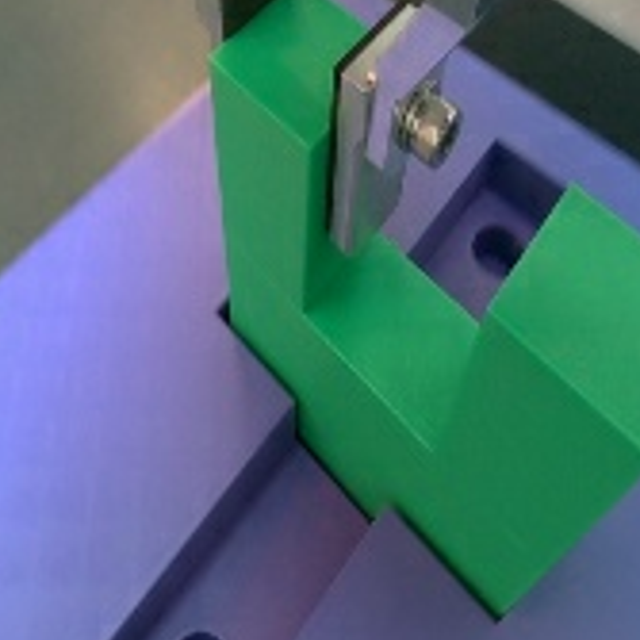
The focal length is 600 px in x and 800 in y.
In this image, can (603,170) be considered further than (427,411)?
Yes

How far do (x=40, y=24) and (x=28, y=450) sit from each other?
0.24 m

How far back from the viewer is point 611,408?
99mm

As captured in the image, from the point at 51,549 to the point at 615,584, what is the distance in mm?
148

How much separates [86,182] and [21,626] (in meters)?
0.18

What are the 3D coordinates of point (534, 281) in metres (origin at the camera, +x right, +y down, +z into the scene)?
(0.038, -0.005, 0.109)

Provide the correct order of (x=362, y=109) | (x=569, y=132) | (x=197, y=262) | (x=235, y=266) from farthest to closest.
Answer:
(x=569, y=132) → (x=197, y=262) → (x=235, y=266) → (x=362, y=109)

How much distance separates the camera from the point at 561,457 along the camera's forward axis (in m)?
0.11

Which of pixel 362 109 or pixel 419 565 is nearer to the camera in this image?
pixel 362 109

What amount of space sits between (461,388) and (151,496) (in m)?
0.09

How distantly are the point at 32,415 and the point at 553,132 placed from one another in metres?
0.19

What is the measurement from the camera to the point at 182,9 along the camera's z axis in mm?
336

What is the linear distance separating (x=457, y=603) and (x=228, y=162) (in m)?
0.10

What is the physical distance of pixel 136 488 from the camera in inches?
6.56

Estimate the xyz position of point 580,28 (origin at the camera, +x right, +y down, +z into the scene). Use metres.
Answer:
(0.124, -0.104, 0.289)

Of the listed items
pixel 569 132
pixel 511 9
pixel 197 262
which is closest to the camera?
pixel 197 262

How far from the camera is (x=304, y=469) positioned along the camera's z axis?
0.19m

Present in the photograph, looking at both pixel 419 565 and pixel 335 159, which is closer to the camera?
pixel 335 159

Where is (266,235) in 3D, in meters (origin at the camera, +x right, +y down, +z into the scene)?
(-0.013, -0.016, 0.148)

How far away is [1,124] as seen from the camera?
29.8 cm

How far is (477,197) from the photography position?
0.23m

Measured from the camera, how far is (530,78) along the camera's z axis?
310 millimetres

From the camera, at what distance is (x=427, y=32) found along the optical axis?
0.11m
